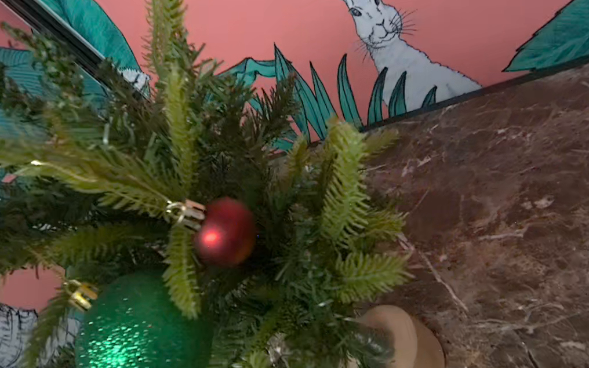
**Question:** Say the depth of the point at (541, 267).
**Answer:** 36.7 centimetres

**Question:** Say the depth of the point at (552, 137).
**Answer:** 42.8 centimetres

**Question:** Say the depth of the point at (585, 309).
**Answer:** 32.9 centimetres

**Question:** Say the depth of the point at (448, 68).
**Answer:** 54.0 centimetres

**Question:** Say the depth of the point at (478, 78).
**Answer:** 53.8 centimetres

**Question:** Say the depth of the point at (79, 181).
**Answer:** 15.5 centimetres

